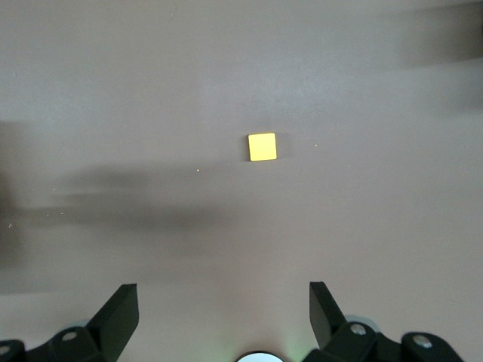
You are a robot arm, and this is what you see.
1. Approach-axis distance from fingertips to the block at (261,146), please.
Around 0.402 metres forward.
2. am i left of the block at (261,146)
yep
